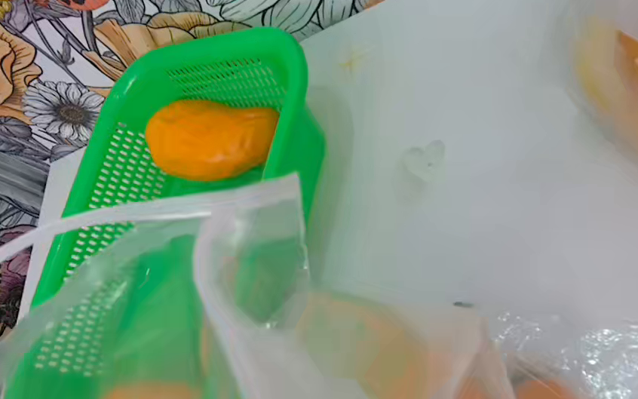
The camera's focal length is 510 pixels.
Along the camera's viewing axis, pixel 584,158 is 13.6 in out.
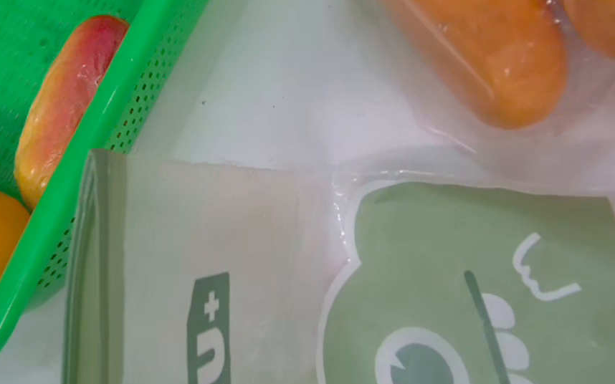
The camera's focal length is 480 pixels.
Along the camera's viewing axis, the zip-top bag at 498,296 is 10.2 in out.
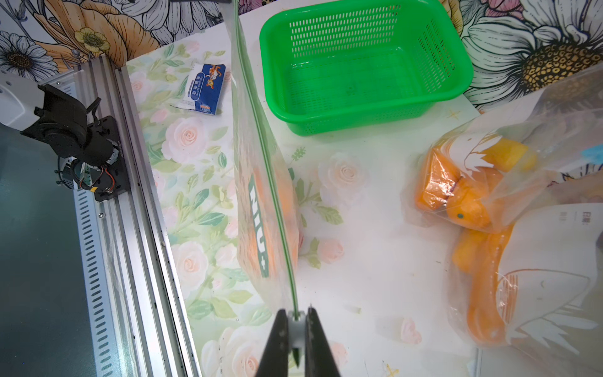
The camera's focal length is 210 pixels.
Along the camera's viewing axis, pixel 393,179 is 16.6 in out.
